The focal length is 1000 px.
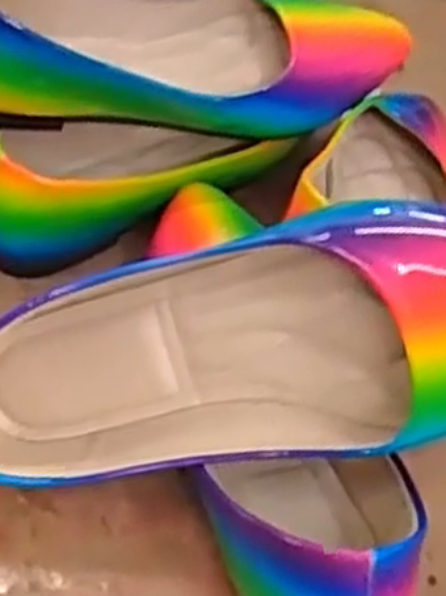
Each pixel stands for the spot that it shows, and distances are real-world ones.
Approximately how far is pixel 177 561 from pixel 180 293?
4.16 inches

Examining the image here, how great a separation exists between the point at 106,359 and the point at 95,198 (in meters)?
0.106

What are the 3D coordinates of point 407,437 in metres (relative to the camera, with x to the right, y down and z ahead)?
(0.063, 0.048, 0.346)

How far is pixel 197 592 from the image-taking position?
1.274 ft

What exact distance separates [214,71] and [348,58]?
7.1 centimetres

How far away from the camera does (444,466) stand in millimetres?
412

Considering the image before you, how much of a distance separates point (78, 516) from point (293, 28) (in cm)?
26.3

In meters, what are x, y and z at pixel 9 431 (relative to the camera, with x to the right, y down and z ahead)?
(-0.088, 0.055, 0.414)

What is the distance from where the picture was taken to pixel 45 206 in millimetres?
465

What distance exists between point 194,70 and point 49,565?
0.885 ft

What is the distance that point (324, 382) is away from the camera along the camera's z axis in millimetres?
376

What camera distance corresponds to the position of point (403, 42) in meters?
0.541

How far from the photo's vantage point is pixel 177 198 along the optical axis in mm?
498

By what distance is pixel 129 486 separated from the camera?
408 mm

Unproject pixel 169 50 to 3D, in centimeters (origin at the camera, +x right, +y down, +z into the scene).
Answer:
(-2.8, -12.9, 52.1)

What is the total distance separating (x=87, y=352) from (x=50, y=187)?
0.315 ft

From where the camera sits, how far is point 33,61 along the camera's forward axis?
44.5 cm

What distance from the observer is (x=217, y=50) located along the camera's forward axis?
53.1 centimetres
